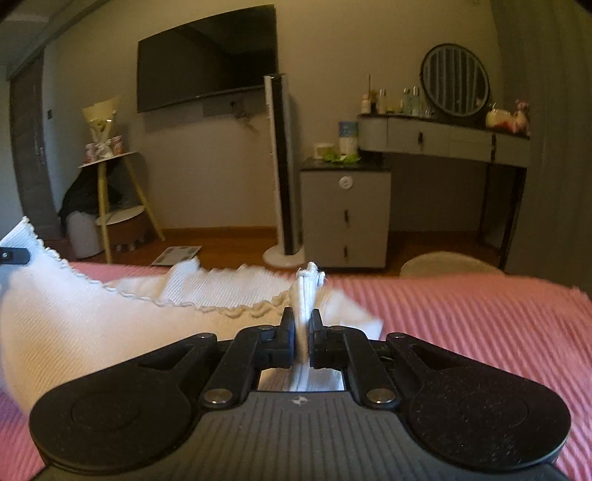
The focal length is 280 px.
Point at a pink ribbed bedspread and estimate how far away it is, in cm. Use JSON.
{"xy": [529, 328], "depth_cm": 24.3}
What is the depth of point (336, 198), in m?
1.192
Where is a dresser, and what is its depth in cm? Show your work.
Position in the image: (346, 201)
Endpoints: (302, 212), (389, 215)
Apparent size = √((389 - 302)² + (215 - 212)²) = 87 px
Real size ≈ 39.5 cm
Depth = focal length × real size / apparent size = 280 × 39.5 / 87 = 127.1 cm
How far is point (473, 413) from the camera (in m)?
0.044
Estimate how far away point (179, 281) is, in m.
0.384
